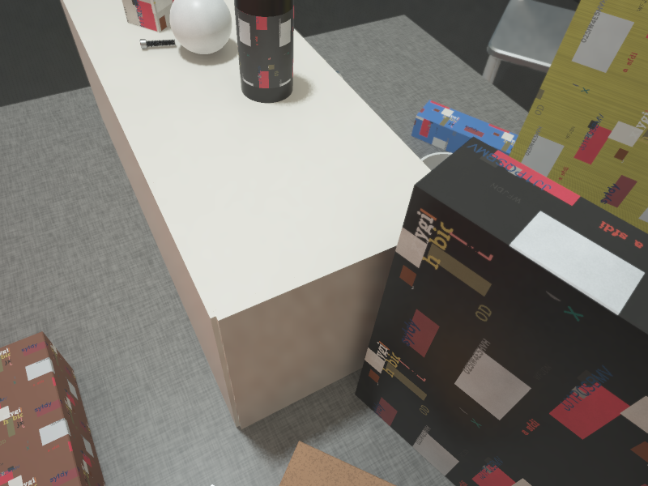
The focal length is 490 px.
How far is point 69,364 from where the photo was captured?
46.2 cm

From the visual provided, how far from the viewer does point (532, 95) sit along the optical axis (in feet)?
7.188

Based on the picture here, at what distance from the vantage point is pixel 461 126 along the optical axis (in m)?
0.686

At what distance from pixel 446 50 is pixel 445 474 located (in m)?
0.728

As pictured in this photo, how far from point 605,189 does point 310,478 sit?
1.441 feet

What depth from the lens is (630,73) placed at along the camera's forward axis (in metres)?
0.460

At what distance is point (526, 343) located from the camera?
260mm

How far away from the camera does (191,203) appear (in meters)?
0.351

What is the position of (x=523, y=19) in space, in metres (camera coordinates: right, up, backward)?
(0.679, 0.762, -1.662)

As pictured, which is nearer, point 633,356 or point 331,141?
point 633,356

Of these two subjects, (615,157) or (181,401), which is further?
(615,157)

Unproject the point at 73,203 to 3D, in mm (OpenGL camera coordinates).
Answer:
(-310, 49, -604)

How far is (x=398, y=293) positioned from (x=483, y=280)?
74 millimetres

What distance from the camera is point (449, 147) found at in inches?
27.71

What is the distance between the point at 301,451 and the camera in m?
0.404

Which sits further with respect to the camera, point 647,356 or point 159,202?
point 159,202

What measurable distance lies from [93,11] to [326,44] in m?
0.455
